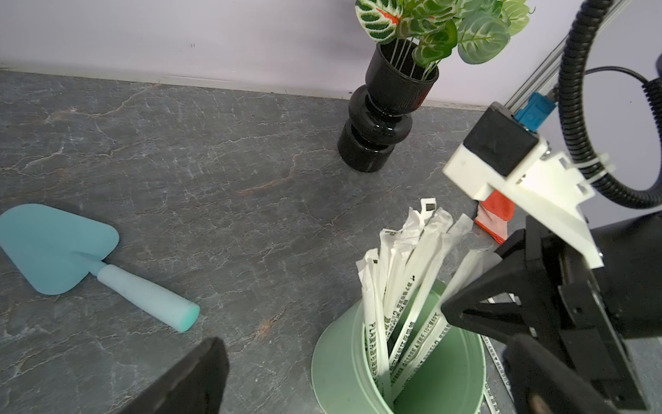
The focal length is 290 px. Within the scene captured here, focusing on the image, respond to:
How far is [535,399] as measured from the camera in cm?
7.9

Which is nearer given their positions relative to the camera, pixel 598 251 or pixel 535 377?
pixel 535 377

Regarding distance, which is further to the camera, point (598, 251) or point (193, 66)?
point (193, 66)

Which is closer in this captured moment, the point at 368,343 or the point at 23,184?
the point at 368,343

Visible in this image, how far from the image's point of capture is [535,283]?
13.7 centimetres

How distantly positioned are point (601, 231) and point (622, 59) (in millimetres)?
691

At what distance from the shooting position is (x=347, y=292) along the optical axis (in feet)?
1.253

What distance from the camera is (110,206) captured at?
35.9 centimetres

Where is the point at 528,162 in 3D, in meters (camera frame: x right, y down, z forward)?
(0.090, -0.019, 0.122)

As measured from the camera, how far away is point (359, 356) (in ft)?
0.647

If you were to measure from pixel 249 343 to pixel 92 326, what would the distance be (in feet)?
0.471

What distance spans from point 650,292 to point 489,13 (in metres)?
0.298

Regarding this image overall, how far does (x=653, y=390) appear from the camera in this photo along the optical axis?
1.425ft

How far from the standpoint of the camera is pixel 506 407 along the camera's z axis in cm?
36.2

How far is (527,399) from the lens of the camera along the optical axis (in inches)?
3.23

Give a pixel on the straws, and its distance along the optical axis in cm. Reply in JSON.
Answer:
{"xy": [408, 274], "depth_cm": 19.7}

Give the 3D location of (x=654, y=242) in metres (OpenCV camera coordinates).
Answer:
(0.145, 0.015, 0.117)

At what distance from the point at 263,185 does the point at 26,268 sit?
0.780 feet
